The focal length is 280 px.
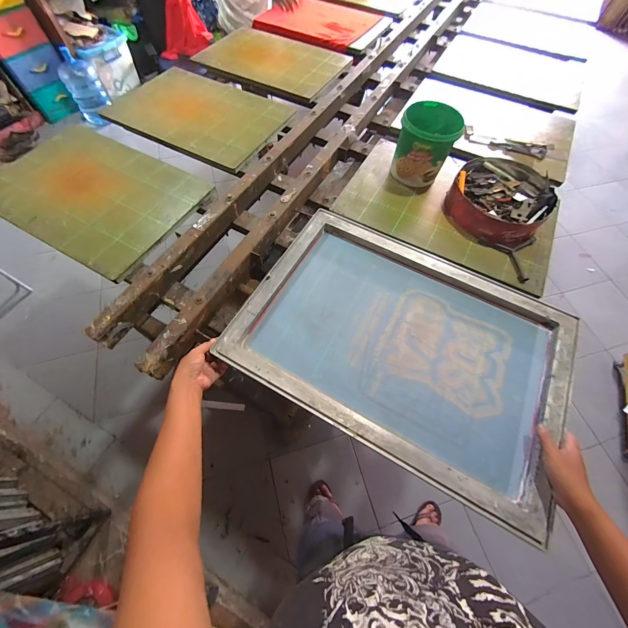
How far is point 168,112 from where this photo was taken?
38.86 inches

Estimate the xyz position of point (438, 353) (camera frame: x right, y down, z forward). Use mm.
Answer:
(270, 87, 603)

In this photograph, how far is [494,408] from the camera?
0.558 meters

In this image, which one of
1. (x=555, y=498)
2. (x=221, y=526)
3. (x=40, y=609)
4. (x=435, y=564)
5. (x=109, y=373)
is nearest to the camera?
(x=435, y=564)

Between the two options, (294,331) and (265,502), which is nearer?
(294,331)

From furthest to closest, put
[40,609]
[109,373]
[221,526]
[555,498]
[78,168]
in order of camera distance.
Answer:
[109,373], [221,526], [78,168], [40,609], [555,498]

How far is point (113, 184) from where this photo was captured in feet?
2.671

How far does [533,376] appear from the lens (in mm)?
586

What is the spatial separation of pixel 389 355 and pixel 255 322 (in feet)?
0.995

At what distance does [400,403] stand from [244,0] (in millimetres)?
1995

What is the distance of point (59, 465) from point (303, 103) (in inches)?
72.02

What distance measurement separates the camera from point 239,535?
1.160m

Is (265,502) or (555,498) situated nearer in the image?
(555,498)

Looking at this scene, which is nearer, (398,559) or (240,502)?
(398,559)

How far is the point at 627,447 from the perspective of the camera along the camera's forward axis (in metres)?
1.308

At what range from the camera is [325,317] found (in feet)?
2.088

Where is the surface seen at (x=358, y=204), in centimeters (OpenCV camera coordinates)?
(13.0, -32.0, 81.2)

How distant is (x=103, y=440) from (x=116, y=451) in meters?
0.080

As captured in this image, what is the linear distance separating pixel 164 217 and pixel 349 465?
124.7 cm

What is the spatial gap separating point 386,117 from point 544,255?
29.25 inches

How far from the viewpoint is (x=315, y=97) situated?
1.072 metres

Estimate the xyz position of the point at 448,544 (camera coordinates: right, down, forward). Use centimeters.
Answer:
(33.0, 56.7, 68.0)

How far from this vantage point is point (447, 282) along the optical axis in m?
0.668
